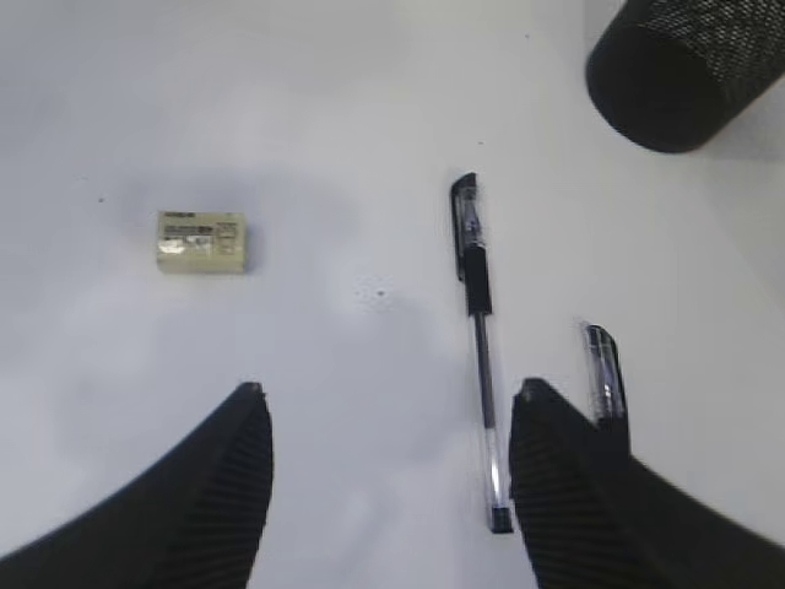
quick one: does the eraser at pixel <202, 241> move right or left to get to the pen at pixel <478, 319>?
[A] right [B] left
A
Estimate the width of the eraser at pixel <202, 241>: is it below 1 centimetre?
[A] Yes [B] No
B
